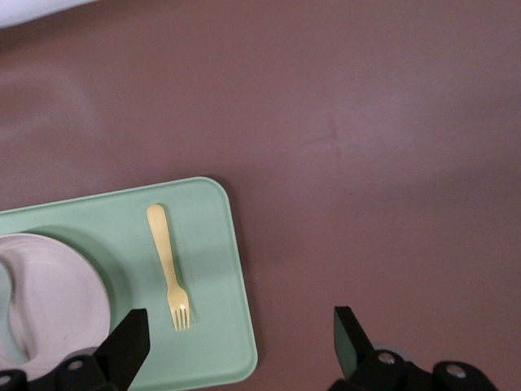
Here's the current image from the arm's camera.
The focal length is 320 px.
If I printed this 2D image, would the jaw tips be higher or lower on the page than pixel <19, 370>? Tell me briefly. In the 2D image, the jaw tips appear higher than pixel <19, 370>.
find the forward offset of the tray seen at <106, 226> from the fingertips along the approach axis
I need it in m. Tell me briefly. About 0.224 metres along the axis.
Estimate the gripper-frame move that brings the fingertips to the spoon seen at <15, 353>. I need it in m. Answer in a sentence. Move the gripper 0.291 metres left, 0.157 metres down and 0.206 metres forward.
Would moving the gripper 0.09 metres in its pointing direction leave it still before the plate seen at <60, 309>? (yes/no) yes
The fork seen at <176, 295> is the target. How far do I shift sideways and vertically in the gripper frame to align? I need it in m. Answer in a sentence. To center the fork seen at <176, 295> on the tool axis, the gripper moves 0.095 metres left and 0.089 metres down.
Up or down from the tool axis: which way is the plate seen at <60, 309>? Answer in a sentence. To aim directly at the plate seen at <60, 309>, the end effector must shift, in its own frame, down.
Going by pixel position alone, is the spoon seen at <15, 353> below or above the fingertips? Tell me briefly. The spoon seen at <15, 353> appears below the fingertips in the picture.
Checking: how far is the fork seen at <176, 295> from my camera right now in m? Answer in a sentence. It's roughly 0.392 metres from the lens.
